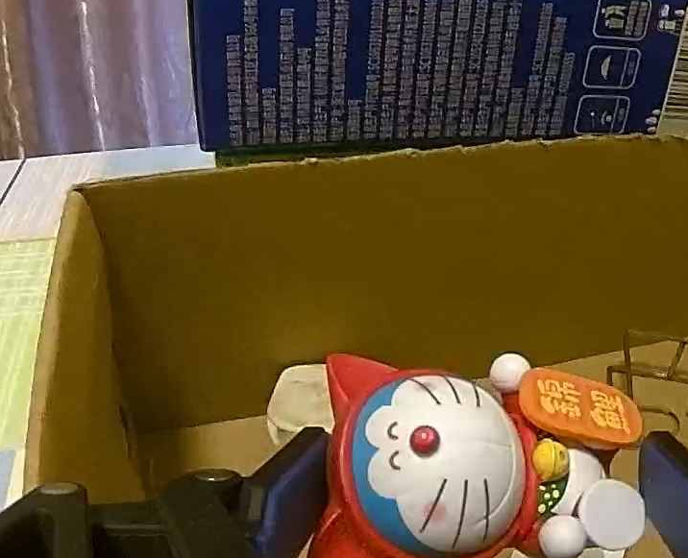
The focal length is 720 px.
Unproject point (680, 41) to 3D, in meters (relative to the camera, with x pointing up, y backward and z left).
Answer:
(0.118, -0.310, -0.161)

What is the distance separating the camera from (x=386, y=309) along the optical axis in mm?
303

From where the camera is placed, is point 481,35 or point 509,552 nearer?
point 509,552

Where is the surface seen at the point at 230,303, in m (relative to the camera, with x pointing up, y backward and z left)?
(-0.010, -0.281, 0.045)

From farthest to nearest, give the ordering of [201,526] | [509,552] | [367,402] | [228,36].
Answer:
1. [228,36]
2. [509,552]
3. [367,402]
4. [201,526]

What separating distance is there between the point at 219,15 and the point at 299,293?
4.73 inches

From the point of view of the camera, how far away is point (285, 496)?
11.8cm

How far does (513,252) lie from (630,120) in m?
0.108

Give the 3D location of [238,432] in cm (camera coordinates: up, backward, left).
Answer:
(-6.8, -31.8, 4.9)

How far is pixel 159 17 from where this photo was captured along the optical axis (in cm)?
123.1

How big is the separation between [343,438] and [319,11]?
21.0cm

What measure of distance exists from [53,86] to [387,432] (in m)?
1.320

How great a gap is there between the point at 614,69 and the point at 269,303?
0.643ft

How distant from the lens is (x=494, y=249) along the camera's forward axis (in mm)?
295

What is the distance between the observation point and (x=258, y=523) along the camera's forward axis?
107 mm

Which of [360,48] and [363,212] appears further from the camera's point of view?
[360,48]

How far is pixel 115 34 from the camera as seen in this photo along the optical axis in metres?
1.233

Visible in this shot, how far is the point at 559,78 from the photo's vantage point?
0.319 meters

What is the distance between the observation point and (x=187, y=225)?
10.07 inches

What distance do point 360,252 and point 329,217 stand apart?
0.85 inches

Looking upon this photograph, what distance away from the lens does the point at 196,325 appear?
0.284 m

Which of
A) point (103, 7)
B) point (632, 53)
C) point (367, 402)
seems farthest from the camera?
point (103, 7)

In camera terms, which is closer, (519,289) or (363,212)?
(363,212)
